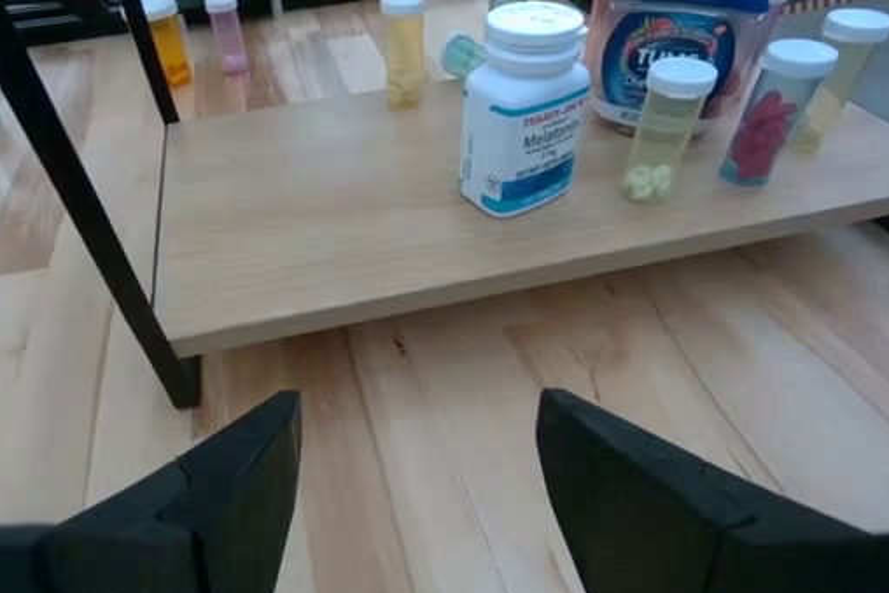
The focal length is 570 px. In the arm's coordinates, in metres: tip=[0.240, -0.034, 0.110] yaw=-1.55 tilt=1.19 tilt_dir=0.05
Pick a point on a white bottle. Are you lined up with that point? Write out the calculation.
White bottle: at (527, 88)
Where the gripper would land if it went straight down: below the image
Error right in the image ≈ 0.051 m
Error up in the image ≈ 0.166 m
Image right, in the arm's axes = (cos(yaw), sin(yaw)) = (cos(-1.55), sin(-1.55)) = (0.021, -1.000)
Image up, in the arm's axes = (-sin(yaw), cos(yaw)) = (1.000, 0.021)
Move = error right × image right + error up × image up = 0.051 × (0.021, -1.000) + 0.166 × (1.000, 0.021) = (0.167, -0.048) m
Target = tip + move = (0.240, -0.034) + (0.167, -0.048) = (0.407, -0.082) m
Length of the move = √(0.167² + (-0.048)²) = 0.174 m
Lined up (within 0.02 m)? 0.174 ≥ 0.02, so no
